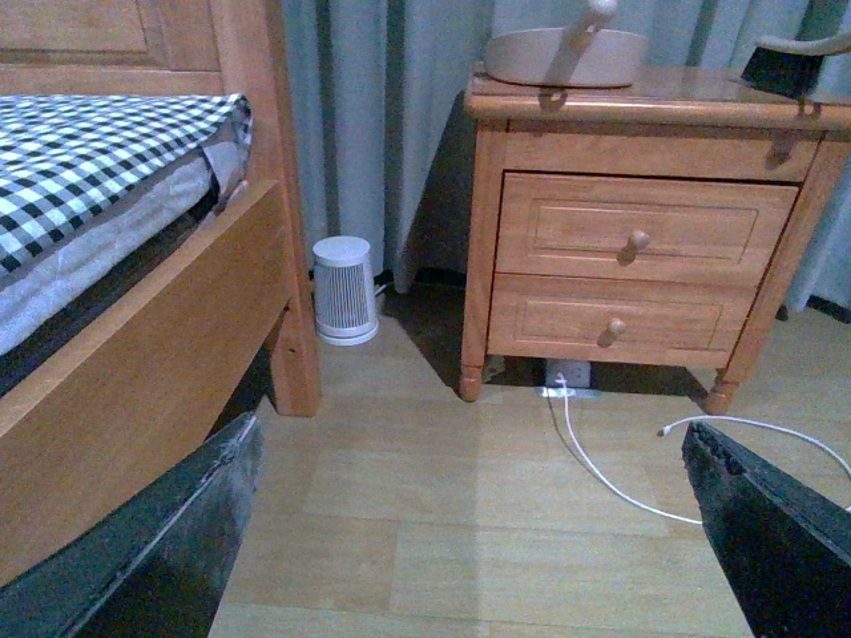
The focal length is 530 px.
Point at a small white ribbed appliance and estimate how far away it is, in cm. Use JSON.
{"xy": [347, 318], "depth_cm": 100.1}
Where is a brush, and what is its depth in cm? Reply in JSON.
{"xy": [795, 73], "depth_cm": 65.4}
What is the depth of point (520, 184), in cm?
70.4
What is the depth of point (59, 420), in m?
0.293
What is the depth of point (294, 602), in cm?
61.1
